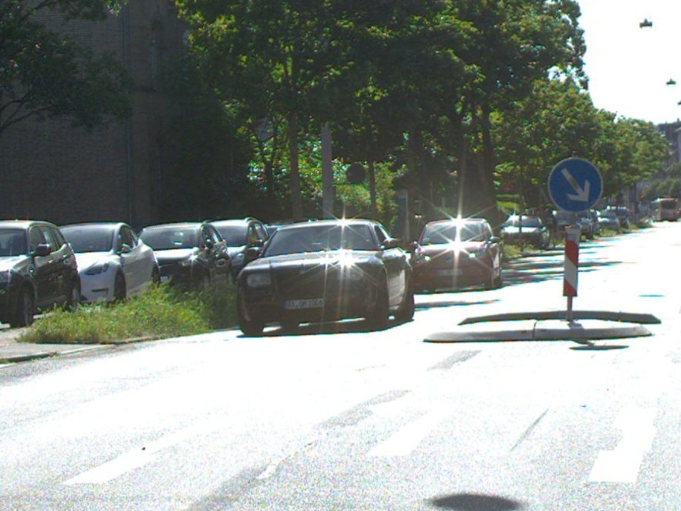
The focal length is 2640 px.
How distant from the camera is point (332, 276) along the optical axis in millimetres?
33946

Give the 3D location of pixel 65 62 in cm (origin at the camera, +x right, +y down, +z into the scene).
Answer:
(-773, -539, 7409)

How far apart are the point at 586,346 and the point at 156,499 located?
43.7 feet

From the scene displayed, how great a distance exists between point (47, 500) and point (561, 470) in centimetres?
282

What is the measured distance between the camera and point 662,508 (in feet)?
43.0

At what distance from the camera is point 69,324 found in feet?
110

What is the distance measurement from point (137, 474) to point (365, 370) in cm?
894

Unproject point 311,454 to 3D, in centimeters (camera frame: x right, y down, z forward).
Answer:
(-17, 116, 1554)

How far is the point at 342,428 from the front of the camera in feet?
56.5

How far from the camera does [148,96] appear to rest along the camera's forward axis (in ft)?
248

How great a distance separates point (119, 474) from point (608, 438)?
319 cm

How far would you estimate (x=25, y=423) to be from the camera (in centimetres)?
1887

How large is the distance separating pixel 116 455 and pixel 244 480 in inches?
77.7

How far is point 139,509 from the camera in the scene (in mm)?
13014

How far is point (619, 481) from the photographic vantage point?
13988 mm

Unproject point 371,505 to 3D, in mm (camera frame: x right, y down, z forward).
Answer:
(155, 1232, 13105)

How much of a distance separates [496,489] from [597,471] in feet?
3.30

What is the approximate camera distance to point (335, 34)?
165 feet
